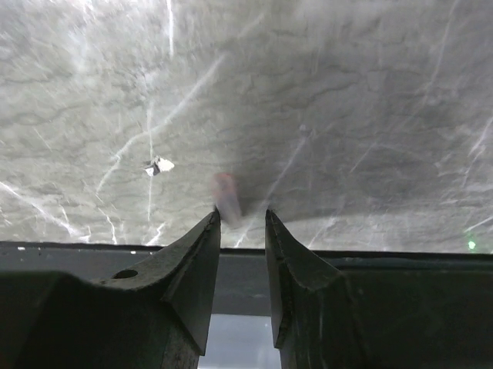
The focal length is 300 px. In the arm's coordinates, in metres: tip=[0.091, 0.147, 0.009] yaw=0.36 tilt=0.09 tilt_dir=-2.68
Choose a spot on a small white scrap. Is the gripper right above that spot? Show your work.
Small white scrap: pixel (159, 164)
Going straight down, the gripper lands at: (242, 217)
Gap right in the picture ≈ -0.033 m
Gap up in the picture ≈ 0.037 m
Picture right, in the arm's axes = (cos(yaw), sin(yaw)) = (cos(0.36), sin(0.36)) = (0.936, 0.352)
Picture up, in the arm's axes = (-sin(yaw), cos(yaw)) = (-0.352, 0.936)
Move = gap right × picture right + gap up × picture up = -0.033 × (0.936, 0.352) + 0.037 × (-0.352, 0.936) = (-0.044, 0.023) m
Target = tip + move = (0.091, 0.147) + (-0.044, 0.023) = (0.047, 0.170) m
Distance to move = √((-0.044)² + 0.023²) = 0.050 m
Lined up (within 0.02 m)? 0.050 ≥ 0.02, so no
